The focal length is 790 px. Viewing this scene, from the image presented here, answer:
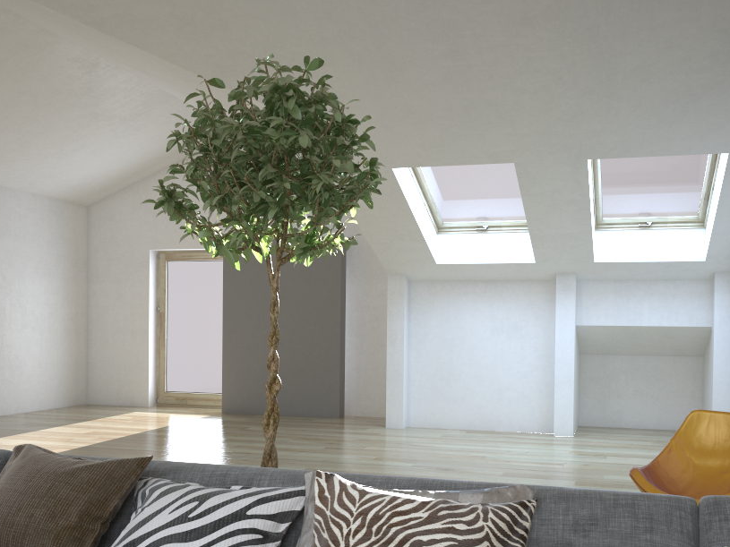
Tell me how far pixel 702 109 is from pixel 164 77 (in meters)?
4.58

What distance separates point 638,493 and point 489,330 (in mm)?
6706

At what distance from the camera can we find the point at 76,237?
36.6 feet

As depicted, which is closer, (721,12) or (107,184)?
(721,12)

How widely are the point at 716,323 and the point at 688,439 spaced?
14.5ft

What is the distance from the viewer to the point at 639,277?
26.7 ft

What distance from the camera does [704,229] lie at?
7681mm

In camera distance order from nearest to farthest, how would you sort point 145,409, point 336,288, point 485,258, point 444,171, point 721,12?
point 721,12, point 444,171, point 485,258, point 336,288, point 145,409

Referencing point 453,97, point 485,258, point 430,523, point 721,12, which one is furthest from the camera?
point 485,258

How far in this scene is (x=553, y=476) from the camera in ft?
19.2

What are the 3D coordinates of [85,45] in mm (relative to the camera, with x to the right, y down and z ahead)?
(-2460, -2000, 7345)

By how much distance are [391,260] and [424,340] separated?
1026 millimetres

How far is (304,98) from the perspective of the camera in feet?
8.15

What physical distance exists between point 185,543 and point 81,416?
27.2 ft

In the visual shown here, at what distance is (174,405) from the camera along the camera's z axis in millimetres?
11003

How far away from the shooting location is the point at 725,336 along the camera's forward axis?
775 cm

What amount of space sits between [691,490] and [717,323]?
4610 mm

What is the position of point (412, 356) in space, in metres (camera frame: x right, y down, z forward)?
(0.54, 0.94, 8.92)

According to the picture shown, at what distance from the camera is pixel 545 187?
6858mm

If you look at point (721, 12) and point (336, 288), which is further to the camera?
point (336, 288)

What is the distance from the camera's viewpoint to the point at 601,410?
355 inches

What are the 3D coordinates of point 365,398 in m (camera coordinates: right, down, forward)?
(0.01, 1.58, 9.94)

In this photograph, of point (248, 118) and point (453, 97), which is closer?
point (248, 118)
